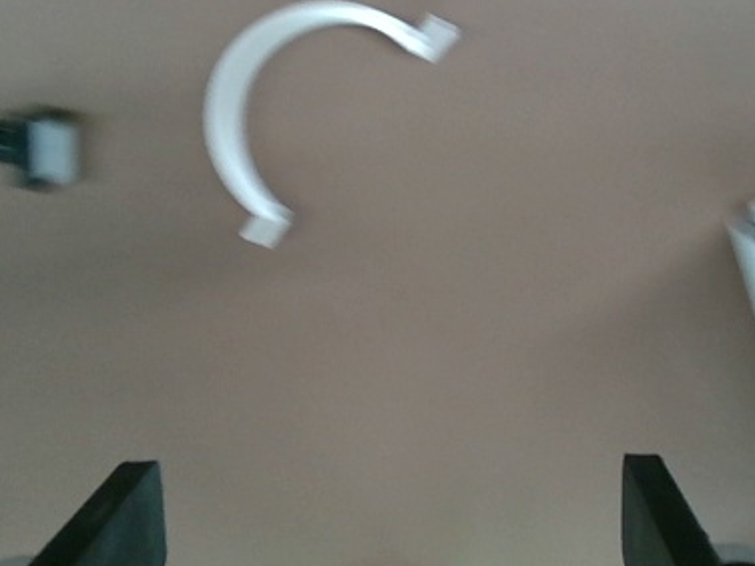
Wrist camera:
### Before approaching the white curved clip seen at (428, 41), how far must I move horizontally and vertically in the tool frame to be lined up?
0.2 cm to the left / 12.3 cm up

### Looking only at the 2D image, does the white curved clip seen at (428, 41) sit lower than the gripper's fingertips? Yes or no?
No

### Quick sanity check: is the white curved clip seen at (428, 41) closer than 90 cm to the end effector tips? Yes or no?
Yes

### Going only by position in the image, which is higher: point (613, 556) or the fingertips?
The fingertips

